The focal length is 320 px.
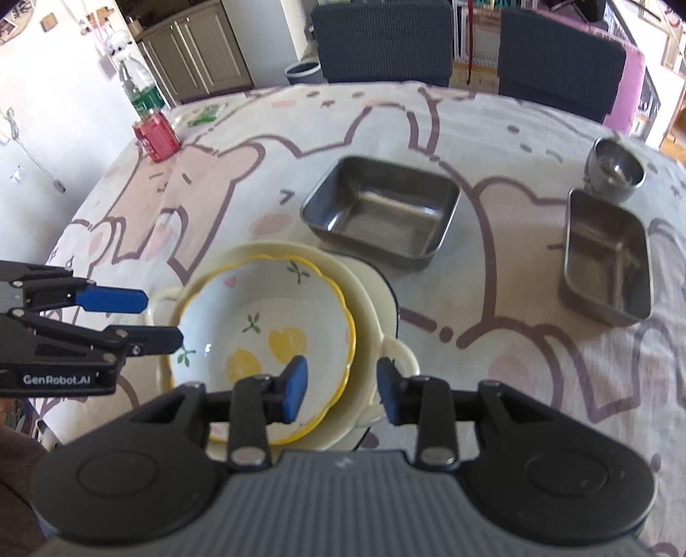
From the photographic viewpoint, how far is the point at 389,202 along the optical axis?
0.341m

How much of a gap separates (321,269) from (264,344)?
76mm

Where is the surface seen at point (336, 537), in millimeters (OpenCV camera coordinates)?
(-1, 37, 37)

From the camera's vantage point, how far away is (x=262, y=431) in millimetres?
65

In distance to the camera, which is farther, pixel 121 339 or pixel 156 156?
pixel 156 156

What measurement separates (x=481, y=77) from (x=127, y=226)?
79.28 inches

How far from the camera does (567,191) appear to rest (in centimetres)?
31.1

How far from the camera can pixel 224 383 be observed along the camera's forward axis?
0.239 m

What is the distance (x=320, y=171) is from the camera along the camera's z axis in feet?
1.267

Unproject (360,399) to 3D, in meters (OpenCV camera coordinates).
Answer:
(0.011, 0.068, 0.193)

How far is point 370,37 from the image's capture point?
0.671 meters

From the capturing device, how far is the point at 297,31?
5.286 feet

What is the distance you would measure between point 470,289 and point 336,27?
2.711 feet

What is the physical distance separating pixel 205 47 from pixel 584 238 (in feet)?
8.735

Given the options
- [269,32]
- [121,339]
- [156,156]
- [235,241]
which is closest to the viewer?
[121,339]

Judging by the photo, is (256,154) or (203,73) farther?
(203,73)

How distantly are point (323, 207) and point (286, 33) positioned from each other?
80.70 inches

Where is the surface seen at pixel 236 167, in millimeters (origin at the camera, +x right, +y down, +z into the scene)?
(-155, -182, 426)

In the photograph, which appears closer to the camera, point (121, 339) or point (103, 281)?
point (121, 339)

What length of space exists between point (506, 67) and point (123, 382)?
3.689 feet

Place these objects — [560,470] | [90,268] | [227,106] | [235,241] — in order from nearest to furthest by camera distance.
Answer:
[560,470]
[235,241]
[90,268]
[227,106]

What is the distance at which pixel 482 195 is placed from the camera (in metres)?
0.328

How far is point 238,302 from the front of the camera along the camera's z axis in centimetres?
26.5
